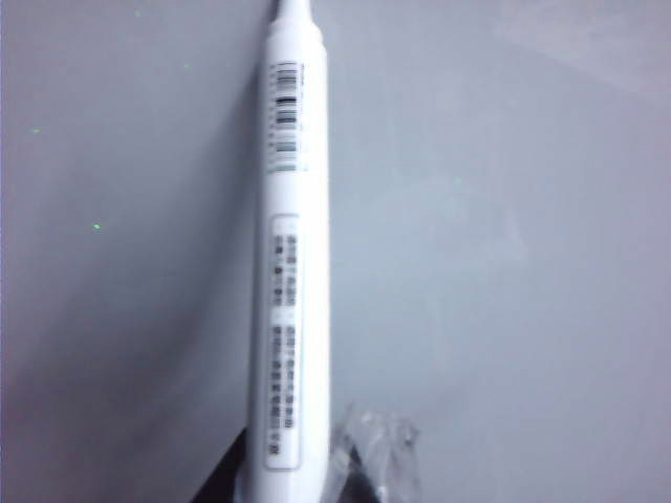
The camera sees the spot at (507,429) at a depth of 19.1 cm.
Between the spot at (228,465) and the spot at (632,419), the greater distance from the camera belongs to the spot at (632,419).
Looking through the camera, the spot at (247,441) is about 9.1 cm away.
